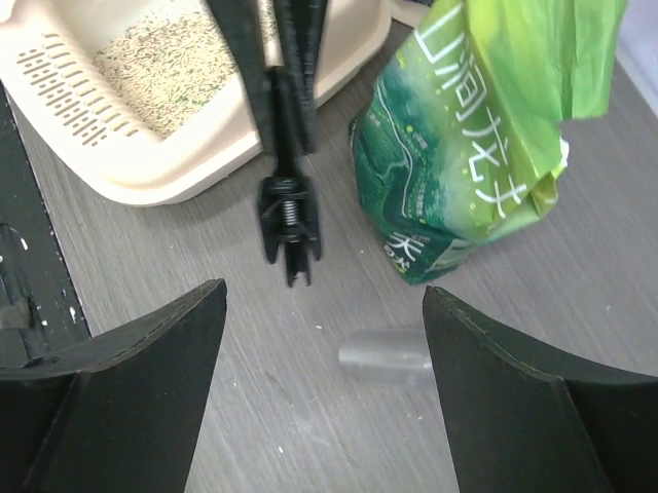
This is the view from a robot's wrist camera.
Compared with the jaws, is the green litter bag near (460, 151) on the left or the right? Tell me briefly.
I'd say right.
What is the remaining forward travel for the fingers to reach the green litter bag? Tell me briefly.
About 16.9 centimetres.
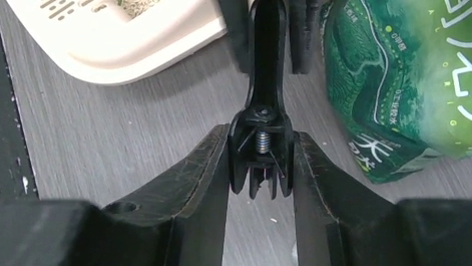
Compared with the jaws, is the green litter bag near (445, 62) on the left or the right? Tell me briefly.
I'd say right.
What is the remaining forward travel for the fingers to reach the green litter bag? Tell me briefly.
About 10.7 centimetres.
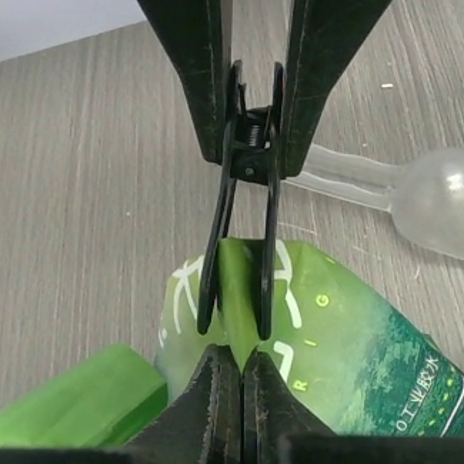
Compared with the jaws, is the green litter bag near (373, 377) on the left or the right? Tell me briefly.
I'd say right.
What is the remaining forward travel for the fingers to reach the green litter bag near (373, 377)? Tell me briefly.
About 1.0 centimetres.
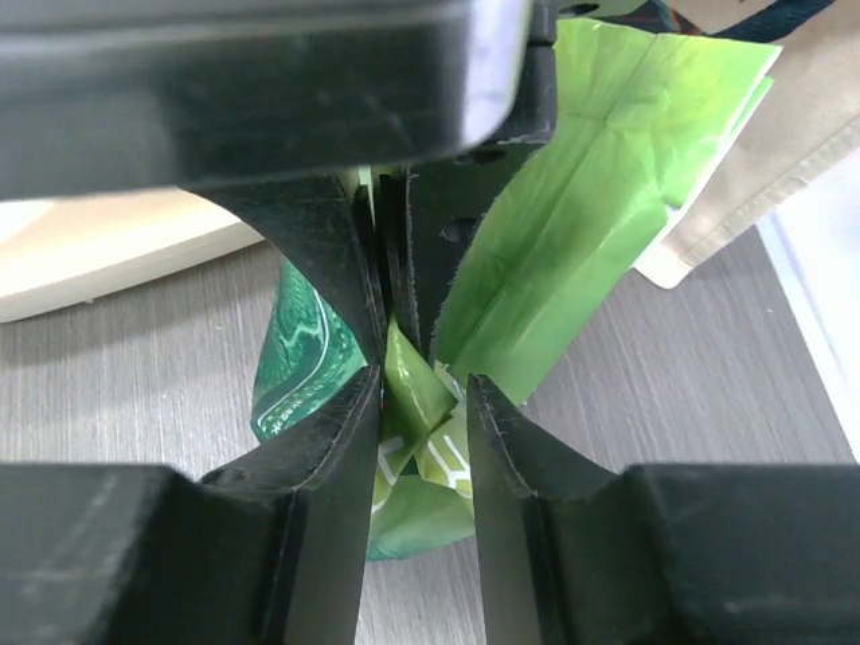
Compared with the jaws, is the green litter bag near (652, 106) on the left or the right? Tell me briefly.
I'd say right.
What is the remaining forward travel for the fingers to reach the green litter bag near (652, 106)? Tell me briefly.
About 6.1 centimetres.
